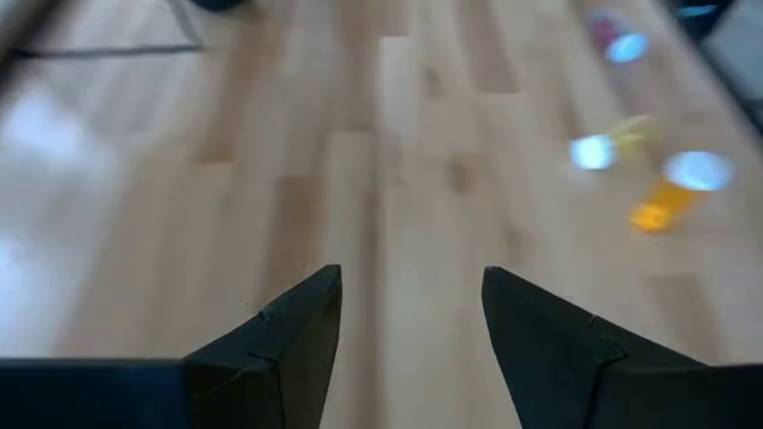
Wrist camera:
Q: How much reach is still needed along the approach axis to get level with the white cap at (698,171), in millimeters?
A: Looking down the gripper's axis, the fingertips are behind the white cap at (698,171) by 135 mm.
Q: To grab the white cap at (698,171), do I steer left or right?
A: To line up with the white cap at (698,171), the gripper must shift right.
